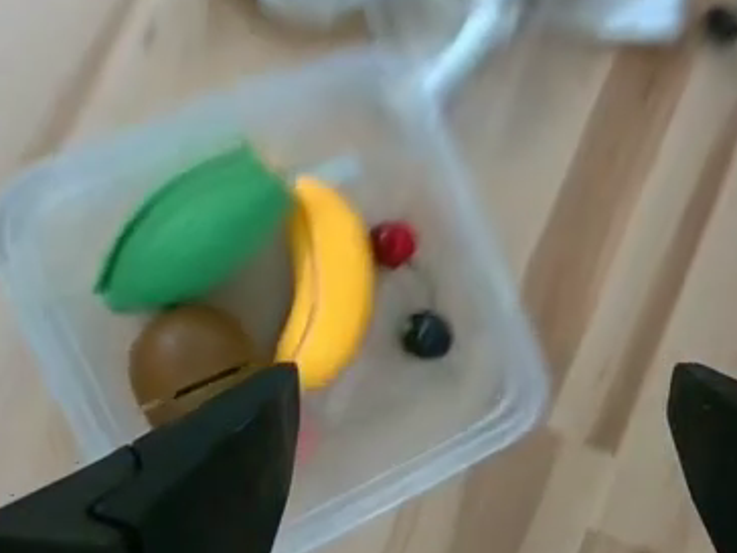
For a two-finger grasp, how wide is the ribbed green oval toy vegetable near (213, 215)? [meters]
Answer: Probably around 0.044 meters.
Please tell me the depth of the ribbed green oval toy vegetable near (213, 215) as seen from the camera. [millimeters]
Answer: 258 millimeters from the camera.
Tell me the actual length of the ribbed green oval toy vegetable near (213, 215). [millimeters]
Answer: around 87 millimeters
